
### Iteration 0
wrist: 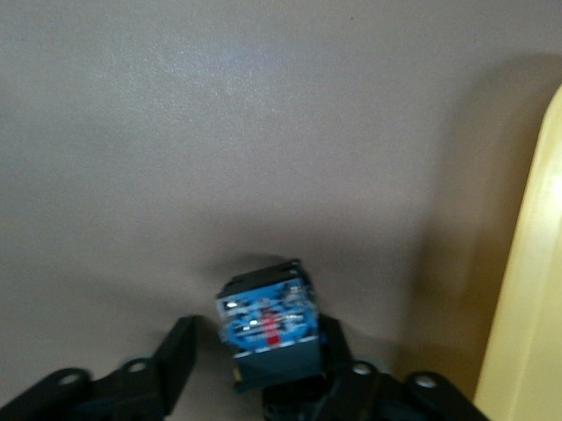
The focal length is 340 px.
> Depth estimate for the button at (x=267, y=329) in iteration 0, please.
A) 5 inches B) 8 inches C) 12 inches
A) 5 inches

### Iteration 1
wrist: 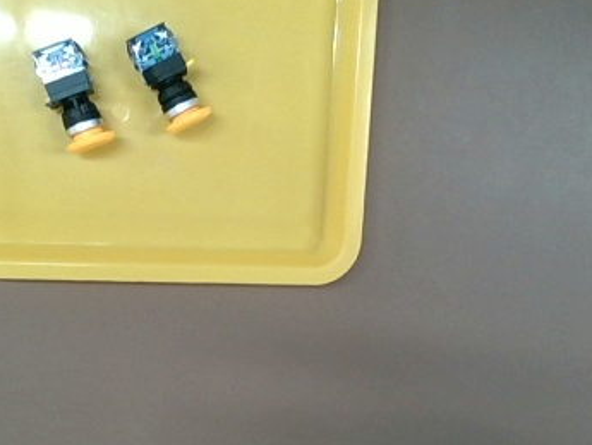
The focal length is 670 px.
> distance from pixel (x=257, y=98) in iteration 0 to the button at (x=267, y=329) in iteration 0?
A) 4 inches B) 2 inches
A) 4 inches
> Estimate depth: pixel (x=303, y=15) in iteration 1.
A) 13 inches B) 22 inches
B) 22 inches
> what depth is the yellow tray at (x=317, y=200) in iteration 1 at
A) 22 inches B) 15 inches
A) 22 inches
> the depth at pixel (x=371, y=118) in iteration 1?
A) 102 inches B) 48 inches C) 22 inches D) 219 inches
C) 22 inches
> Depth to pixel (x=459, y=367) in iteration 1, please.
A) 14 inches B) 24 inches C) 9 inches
B) 24 inches
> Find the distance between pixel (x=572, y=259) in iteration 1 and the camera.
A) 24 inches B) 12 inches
A) 24 inches
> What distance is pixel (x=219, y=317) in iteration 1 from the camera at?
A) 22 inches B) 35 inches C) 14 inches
A) 22 inches
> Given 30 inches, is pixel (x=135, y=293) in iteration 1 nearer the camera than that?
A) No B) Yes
B) Yes
